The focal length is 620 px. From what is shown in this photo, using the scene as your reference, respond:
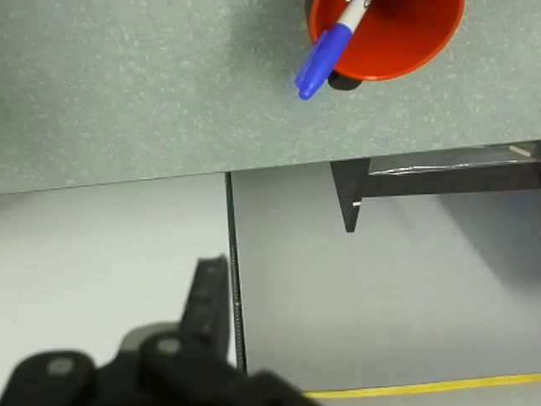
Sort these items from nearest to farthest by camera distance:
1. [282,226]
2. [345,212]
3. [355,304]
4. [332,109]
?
[332,109], [345,212], [355,304], [282,226]

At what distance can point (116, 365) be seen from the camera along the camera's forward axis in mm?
118

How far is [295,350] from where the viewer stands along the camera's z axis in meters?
0.967

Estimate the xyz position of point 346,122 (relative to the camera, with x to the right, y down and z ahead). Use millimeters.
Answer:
(65, -69, 530)

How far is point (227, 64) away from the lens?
47.3 centimetres

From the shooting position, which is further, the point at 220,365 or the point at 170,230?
the point at 170,230

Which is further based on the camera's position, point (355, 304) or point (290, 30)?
point (355, 304)

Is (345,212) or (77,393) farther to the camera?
(345,212)

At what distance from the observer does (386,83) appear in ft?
1.652

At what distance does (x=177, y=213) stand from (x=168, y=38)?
50.4 centimetres

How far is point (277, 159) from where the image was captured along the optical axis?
554 mm

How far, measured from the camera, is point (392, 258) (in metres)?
1.074

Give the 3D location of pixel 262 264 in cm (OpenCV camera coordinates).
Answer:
(-1.5, 10.6, 106.0)

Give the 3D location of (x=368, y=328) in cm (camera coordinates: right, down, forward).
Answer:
(15.7, 20.2, 99.2)

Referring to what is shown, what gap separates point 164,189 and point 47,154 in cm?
44.8

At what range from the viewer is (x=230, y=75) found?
1.579 feet

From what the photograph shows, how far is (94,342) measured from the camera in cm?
79.5

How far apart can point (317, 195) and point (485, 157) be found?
19.89 inches

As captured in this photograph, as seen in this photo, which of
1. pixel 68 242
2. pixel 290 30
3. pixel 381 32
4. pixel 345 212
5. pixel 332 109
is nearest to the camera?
pixel 381 32

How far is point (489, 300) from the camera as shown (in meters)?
1.027

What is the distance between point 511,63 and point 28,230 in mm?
692

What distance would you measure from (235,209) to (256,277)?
0.478 feet

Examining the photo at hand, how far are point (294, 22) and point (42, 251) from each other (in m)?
0.580
